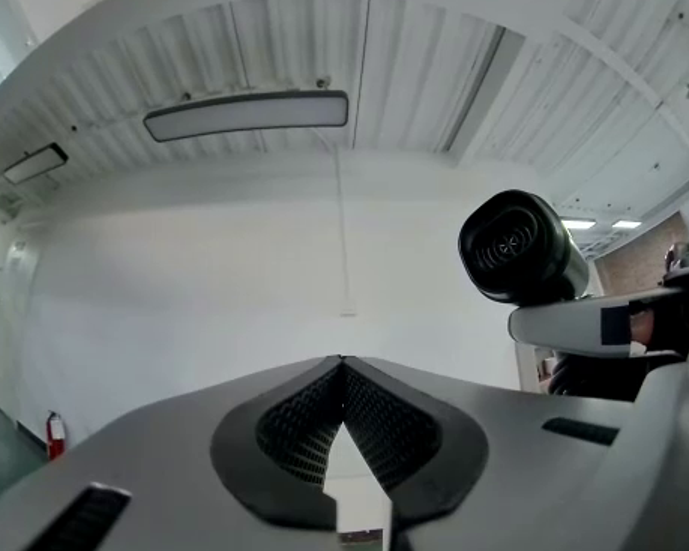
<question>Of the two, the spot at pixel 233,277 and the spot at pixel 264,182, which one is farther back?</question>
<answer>the spot at pixel 264,182</answer>
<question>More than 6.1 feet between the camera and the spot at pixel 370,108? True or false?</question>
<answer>false</answer>
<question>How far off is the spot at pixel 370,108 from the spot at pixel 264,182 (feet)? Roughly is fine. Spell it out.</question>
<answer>three feet</answer>
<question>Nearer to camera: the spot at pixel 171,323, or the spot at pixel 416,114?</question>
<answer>the spot at pixel 171,323</answer>
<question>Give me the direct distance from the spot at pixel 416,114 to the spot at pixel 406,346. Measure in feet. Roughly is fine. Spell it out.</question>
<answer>five feet</answer>
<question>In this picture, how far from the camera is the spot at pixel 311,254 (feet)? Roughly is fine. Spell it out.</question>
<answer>four feet</answer>
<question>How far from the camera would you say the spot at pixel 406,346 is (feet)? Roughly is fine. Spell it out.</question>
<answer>four feet</answer>
